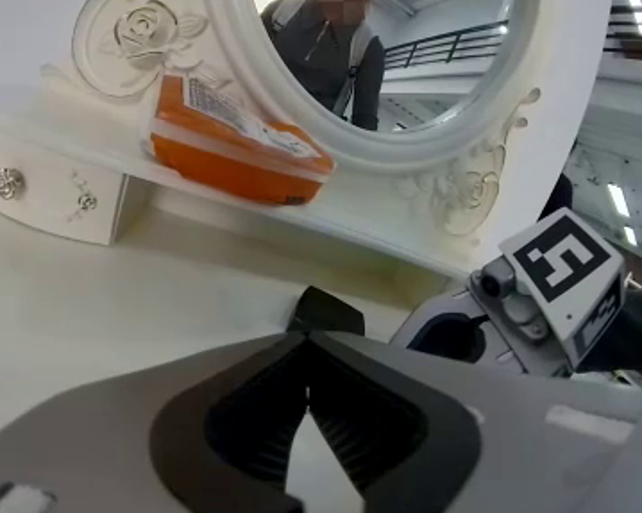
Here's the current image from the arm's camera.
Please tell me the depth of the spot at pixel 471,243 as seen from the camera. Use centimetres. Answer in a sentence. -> The distance from the camera to the spot at pixel 471,243 is 48.1 centimetres.
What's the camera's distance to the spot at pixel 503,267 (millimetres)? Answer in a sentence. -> Along the camera's viewing axis, the spot at pixel 503,267 is 186 millimetres out.
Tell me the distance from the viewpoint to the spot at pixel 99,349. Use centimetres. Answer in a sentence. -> The spot at pixel 99,349 is at a depth of 13.1 centimetres.
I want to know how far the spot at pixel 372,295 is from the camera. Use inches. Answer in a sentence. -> Measured from the camera, the spot at pixel 372,295 is 14.6 inches away.
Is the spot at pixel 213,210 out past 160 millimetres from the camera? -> yes
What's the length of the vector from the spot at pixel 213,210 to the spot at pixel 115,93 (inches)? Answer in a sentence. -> The real-world distance between the spot at pixel 213,210 and the spot at pixel 115,93 is approximately 6.9 inches.
